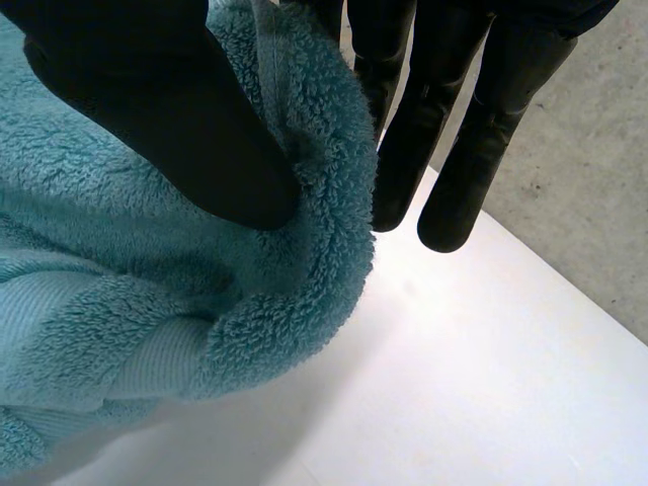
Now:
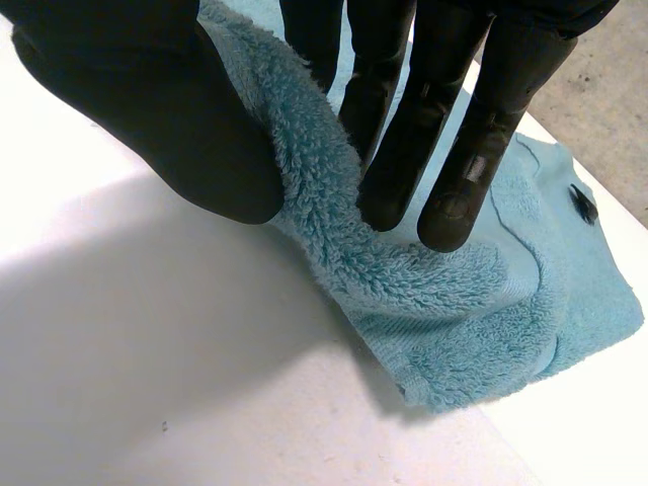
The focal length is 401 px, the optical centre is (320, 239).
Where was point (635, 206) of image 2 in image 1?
[601, 299]
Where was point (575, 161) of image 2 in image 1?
[540, 259]
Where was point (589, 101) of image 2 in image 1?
[543, 206]
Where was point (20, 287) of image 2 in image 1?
out of view
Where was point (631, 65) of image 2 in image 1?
[573, 175]
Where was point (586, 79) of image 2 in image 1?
[537, 187]
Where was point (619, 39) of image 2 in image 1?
[558, 155]
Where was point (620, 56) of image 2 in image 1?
[562, 168]
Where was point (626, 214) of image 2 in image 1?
[594, 307]
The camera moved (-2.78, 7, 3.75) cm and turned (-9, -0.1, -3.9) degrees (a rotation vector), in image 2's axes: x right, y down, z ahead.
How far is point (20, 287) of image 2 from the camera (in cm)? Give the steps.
In image 1: out of view, so can't triangulate
Estimated depth ≈ 16.4 cm
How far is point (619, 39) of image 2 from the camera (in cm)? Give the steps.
In image 1: (558, 155)
Lens distortion: small
Without the rotation = (558, 155) rotated by (9, 0.1, 3.9) degrees = (577, 104)
Parallax in y = 104 − 39 = 65 px
Pixels from centre = 104 − 239 = -135 px
Depth = (focal length × move down − pixels from centre × move ahead) / parallax = (401 × 7 − (-135) × 3.75) / 65 = (2807 − (-506.25)) / 65 = 3313.25 / 65 = 51.0 cm
